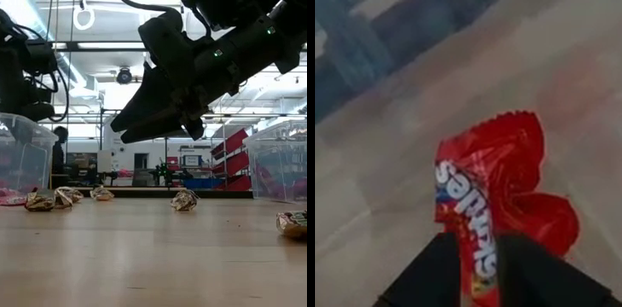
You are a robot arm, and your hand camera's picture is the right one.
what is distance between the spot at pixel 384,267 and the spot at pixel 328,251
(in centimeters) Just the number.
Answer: 2.9
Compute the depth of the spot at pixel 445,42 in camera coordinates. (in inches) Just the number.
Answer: 9.6
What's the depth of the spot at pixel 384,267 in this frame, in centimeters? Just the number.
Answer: 23.2
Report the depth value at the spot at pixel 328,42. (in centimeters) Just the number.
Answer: 23.4
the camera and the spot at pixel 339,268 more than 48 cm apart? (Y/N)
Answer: N
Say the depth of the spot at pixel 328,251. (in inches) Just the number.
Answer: 9.4
